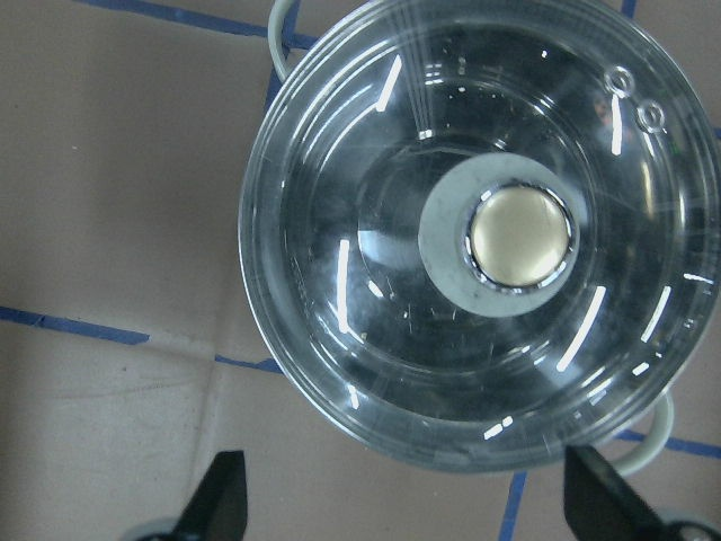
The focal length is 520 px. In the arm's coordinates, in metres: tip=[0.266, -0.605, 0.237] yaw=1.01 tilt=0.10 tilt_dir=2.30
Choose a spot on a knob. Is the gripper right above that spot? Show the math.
Knob: pixel (519, 234)
Going straight down, the gripper lands at: (371, 343)
Gap right in the picture ≈ 0.050 m
Gap up in the picture ≈ 0.069 m
Picture right, in the arm's axes = (cos(yaw), sin(yaw)) = (cos(1.01), sin(1.01)) = (0.532, 0.847)
Picture up, in the arm's axes = (-sin(yaw), cos(yaw)) = (-0.847, 0.532)
Move = gap right × picture right + gap up × picture up = 0.050 × (0.532, 0.847) + 0.069 × (-0.847, 0.532) = (-0.032, 0.079) m
Target = tip + move = (0.266, -0.605) + (-0.032, 0.079) = (0.234, -0.526) m
Distance to move = √((-0.032)² + 0.079²) = 0.085 m
Lined up (within 0.02 m)? 0.085 ≥ 0.02, so no
